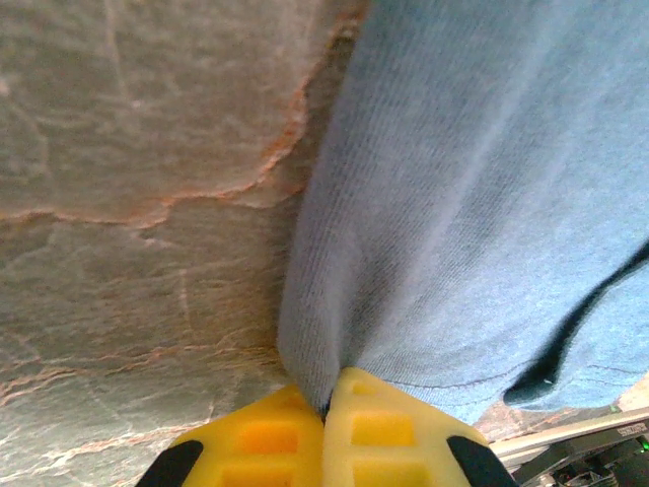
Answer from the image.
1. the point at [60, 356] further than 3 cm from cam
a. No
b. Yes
b
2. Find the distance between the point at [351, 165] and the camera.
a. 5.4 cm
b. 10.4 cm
a
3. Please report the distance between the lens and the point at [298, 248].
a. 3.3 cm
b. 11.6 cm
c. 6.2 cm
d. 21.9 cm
c
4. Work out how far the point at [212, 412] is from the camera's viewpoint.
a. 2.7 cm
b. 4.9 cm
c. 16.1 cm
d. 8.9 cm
d
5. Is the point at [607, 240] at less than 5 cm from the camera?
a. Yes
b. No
b
